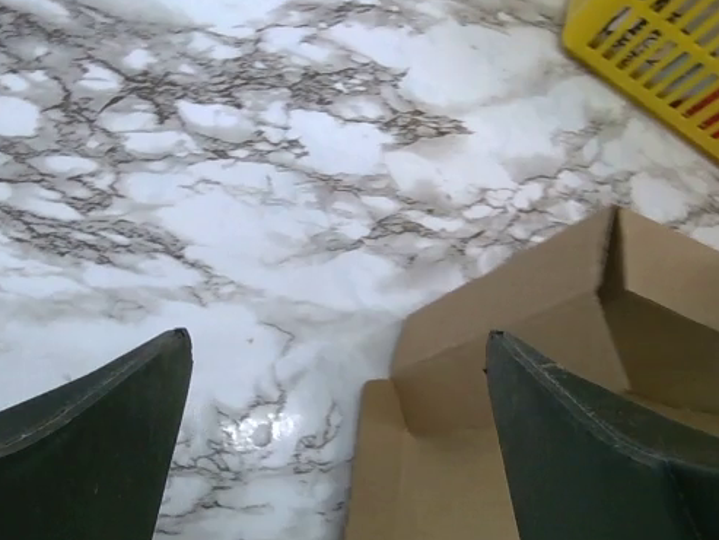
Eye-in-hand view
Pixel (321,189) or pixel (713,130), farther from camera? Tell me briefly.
Between pixel (321,189) and pixel (713,130), the one lying at greater depth is pixel (713,130).
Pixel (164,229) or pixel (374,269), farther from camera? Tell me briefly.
Between pixel (164,229) and pixel (374,269), the one lying at greater depth is pixel (374,269).
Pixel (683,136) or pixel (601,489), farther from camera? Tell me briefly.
Between pixel (683,136) and pixel (601,489), the one lying at greater depth is pixel (683,136).
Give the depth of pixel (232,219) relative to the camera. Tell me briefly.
Measured from the camera, pixel (232,219) is 10.7 inches away.
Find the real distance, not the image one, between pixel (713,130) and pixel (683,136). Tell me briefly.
The Euclidean distance from pixel (713,130) to pixel (683,136) measures 1.2 inches.
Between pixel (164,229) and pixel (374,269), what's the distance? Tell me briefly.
Pixel (374,269) lies at a distance from pixel (164,229) of about 4.1 inches.
